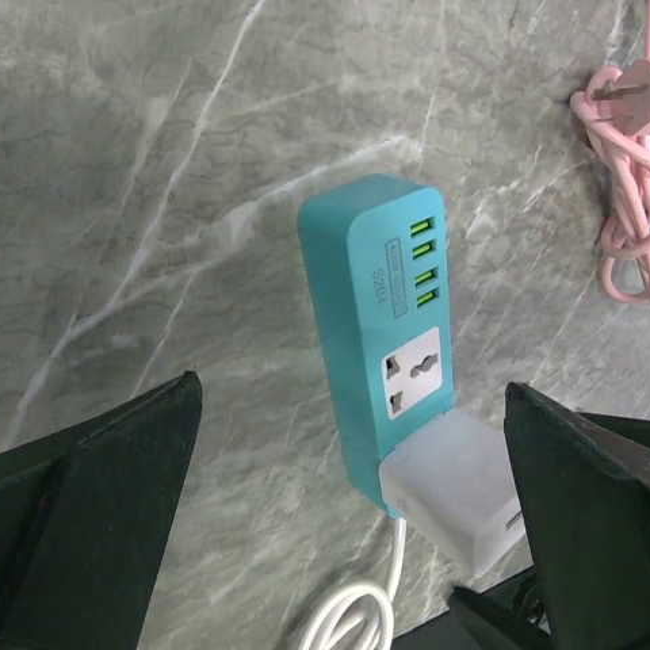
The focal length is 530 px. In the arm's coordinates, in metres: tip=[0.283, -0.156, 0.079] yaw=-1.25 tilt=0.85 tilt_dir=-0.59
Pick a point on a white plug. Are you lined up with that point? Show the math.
White plug: at (447, 481)
Spot straight below the gripper: (230, 319)
Error right in the picture ~ 0.058 m
Error up in the picture ~ -0.069 m
Picture right, in the arm's axes = (cos(yaw), sin(yaw)) = (cos(-1.25), sin(-1.25)) = (0.315, -0.949)
Picture up, in the arm's axes = (-sin(yaw), cos(yaw)) = (0.949, 0.315)
Move = error right * picture right + error up * picture up = 0.058 * (0.315, -0.949) + (-0.069) * (0.949, 0.315) = (-0.047, -0.077) m
Goal = tip + move = (0.283, -0.156) + (-0.047, -0.077) = (0.236, -0.233) m
Distance to move = sqrt((-0.047)**2 + (-0.077)**2) = 0.090 m
Lined up (within 0.02 m)? 0.090 >= 0.02, so no
